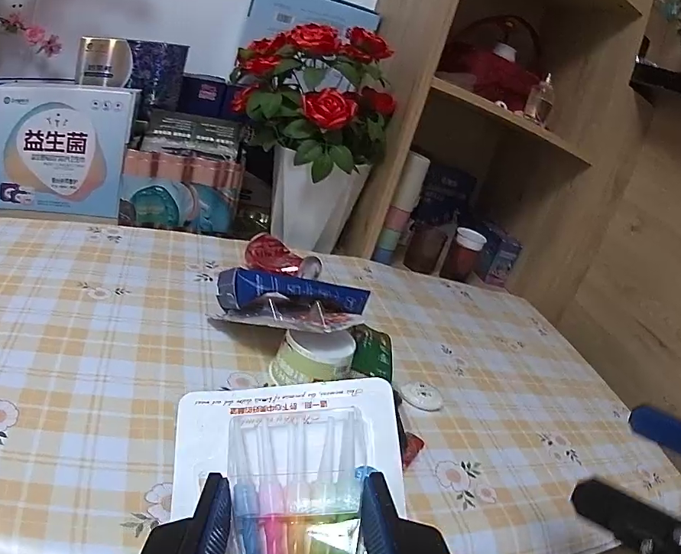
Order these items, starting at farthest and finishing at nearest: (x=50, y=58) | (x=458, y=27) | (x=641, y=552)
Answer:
(x=458, y=27)
(x=50, y=58)
(x=641, y=552)

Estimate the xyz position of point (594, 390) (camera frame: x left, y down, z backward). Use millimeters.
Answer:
(-446, 175, -716)

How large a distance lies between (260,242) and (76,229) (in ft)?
0.968

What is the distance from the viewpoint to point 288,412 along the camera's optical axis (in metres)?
0.151

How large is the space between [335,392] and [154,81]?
0.847 meters

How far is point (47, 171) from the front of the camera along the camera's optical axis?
714 millimetres

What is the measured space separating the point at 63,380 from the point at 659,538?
447mm

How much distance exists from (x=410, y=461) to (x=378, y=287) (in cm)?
38.3

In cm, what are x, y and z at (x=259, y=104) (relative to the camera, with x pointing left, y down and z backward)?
(11.9, -27.4, -69.9)

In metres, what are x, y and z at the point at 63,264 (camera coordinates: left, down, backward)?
(0.363, -0.030, -0.546)

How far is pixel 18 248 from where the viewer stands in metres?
0.550

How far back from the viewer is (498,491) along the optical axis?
423 millimetres

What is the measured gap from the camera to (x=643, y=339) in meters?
0.822

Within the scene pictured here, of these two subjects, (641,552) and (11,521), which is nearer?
(641,552)

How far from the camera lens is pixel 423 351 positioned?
0.627 m

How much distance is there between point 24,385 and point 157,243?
1.185 feet

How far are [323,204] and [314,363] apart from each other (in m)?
0.426

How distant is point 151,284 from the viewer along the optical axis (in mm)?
566

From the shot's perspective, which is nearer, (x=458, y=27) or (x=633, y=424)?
(x=633, y=424)

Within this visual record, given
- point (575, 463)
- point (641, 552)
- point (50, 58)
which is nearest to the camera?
point (641, 552)

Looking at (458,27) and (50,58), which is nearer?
(50,58)

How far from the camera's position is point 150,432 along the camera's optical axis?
35.5 cm

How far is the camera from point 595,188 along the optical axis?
0.907 metres
